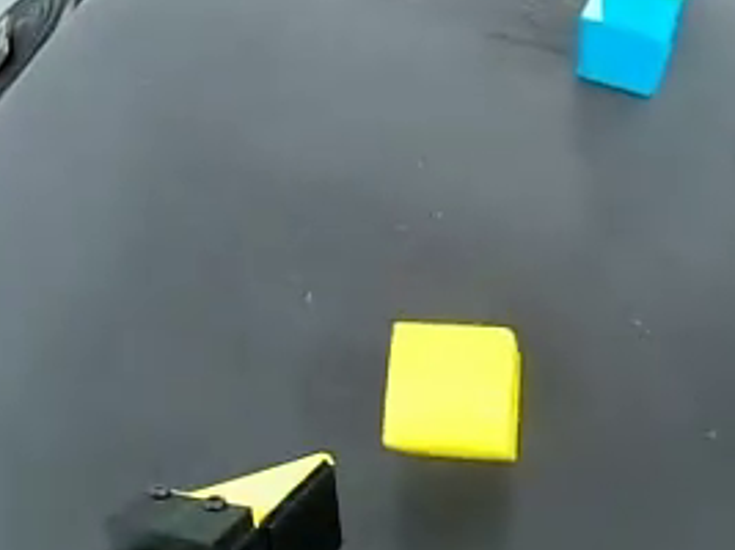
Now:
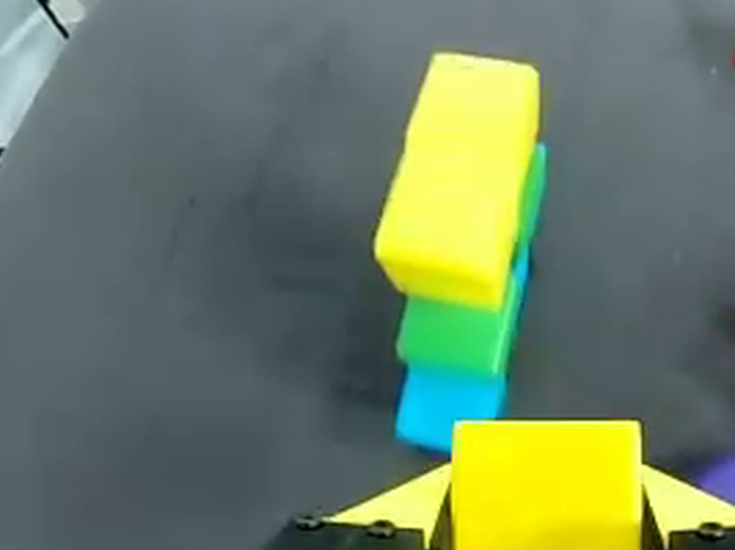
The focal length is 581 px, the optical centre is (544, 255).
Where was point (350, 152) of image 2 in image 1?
out of view
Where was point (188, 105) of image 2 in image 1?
out of view
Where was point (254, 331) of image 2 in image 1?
out of view
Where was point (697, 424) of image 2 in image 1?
out of view
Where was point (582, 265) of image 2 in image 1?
out of view
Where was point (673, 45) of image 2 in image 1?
out of view
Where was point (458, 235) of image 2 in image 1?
out of view
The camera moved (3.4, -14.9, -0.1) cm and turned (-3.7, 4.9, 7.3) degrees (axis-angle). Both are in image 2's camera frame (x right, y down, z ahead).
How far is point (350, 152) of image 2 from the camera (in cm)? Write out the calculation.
In image 1: out of view, so can't triangulate
Depth ~ 24.8 cm
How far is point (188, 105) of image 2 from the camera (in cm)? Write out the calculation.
In image 1: out of view, so can't triangulate
Depth ~ 25.6 cm
